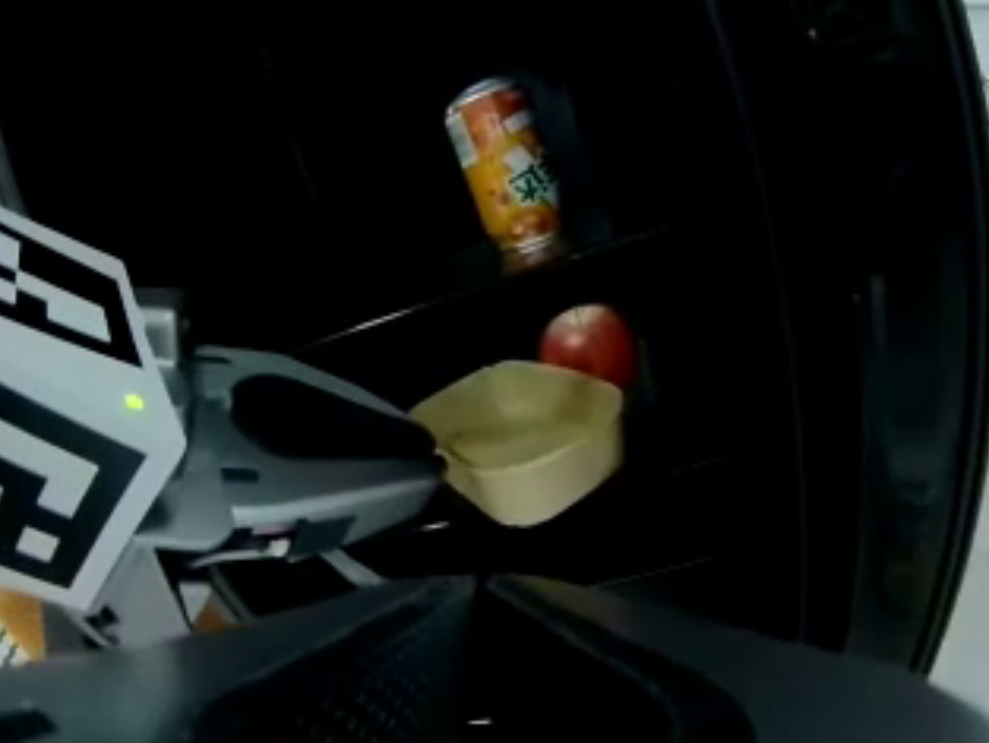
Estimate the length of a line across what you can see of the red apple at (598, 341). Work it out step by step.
Physical size ≈ 6.6 cm
Endpoints: (549, 326), (633, 353)
Apparent size = √((633 - 549)² + (353 - 326)²) = 88 px
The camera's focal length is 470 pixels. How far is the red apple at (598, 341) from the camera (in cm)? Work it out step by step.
Depth = focal length · physical size / apparent size = 470 · 6.6 / 88 = 35.2 cm
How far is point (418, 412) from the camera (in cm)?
37.3
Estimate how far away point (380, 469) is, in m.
0.18
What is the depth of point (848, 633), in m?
0.17
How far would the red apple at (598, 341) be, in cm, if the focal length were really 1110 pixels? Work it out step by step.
Depth = focal length · physical size / apparent size = 1110 · 6.6 / 88 = 83.2 cm
